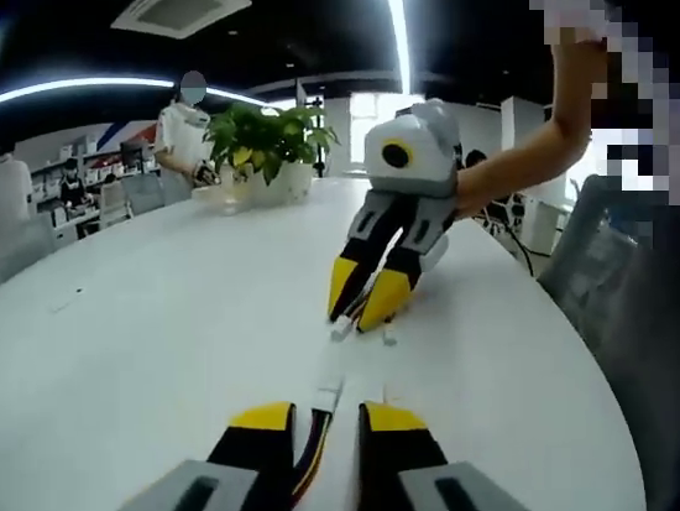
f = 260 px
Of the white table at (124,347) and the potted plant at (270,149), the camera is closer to the white table.
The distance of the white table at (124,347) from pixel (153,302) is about 3.0 inches.
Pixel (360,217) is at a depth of 9.2 inches.
